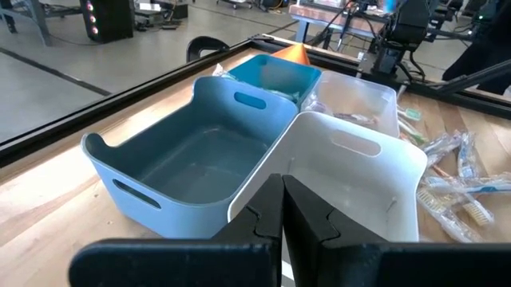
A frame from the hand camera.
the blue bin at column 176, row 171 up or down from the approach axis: down
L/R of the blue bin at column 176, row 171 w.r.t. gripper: left
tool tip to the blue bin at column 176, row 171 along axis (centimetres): 18.0
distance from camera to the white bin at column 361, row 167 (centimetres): 30.5
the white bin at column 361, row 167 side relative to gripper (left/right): right
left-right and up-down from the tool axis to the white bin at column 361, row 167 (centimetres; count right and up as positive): [11.2, -7.3]
